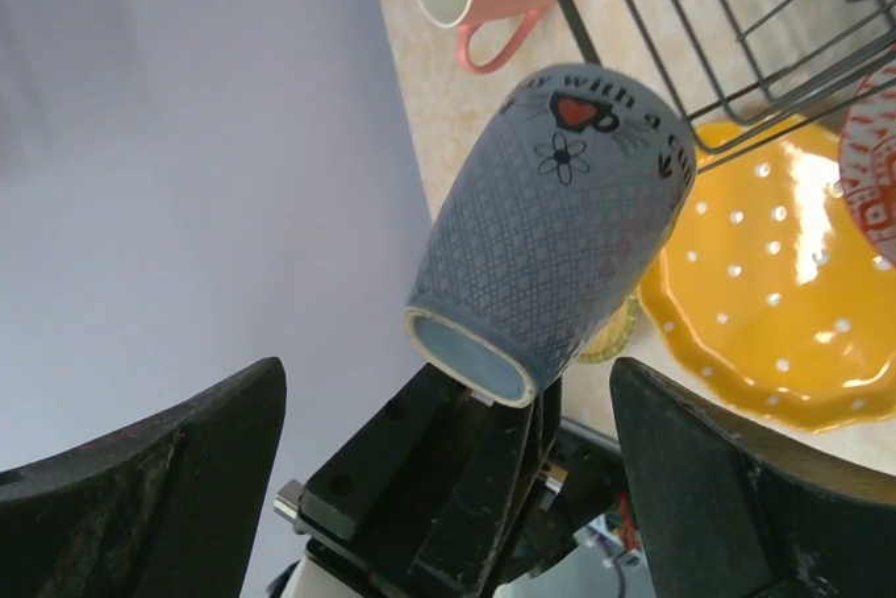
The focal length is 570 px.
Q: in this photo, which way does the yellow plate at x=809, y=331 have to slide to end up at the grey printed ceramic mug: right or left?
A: left
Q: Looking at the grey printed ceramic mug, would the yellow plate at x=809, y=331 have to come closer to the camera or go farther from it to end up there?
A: closer
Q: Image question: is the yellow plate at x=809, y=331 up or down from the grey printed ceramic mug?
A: down
